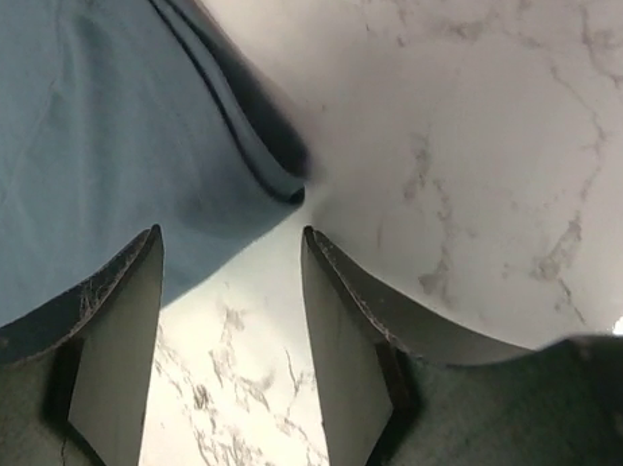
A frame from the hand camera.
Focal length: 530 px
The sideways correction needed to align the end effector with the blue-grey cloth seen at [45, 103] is 8 cm to the left.
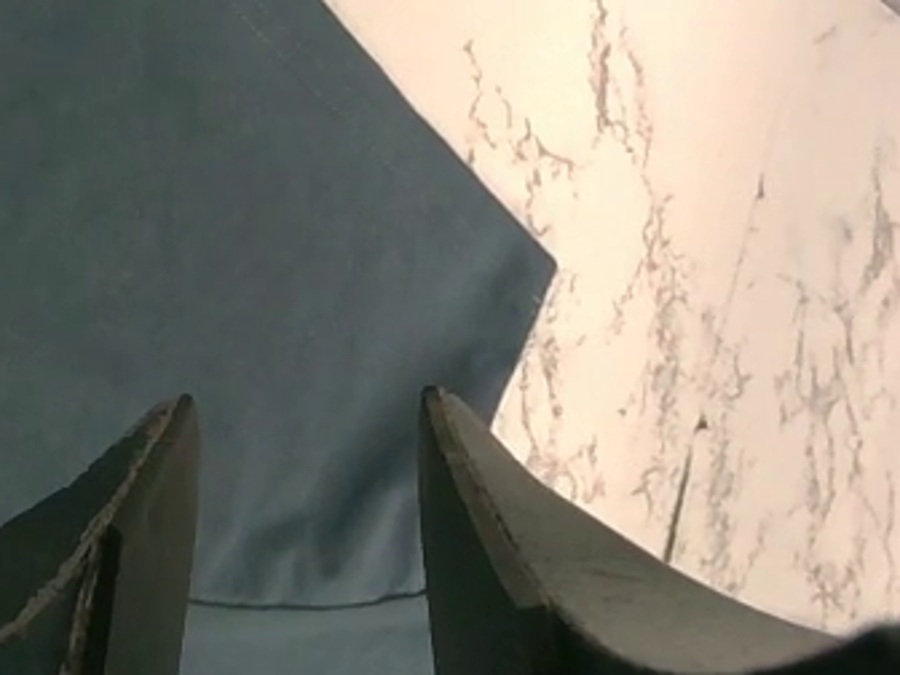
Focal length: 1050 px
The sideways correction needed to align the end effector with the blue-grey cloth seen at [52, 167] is 6 cm to the left.
